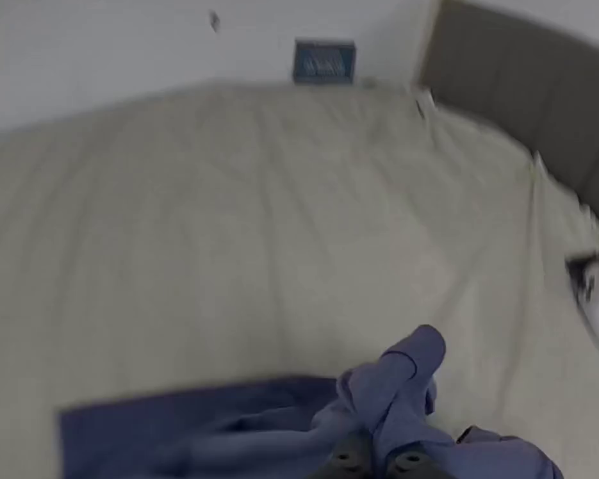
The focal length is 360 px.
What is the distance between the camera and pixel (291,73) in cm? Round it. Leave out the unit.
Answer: 96
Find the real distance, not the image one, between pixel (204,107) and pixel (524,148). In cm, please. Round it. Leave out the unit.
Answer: 64
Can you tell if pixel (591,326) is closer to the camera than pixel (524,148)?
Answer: yes
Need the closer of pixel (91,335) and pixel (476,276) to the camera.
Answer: pixel (91,335)
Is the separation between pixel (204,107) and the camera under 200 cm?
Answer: yes
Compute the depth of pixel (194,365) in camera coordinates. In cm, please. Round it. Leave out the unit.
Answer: 29
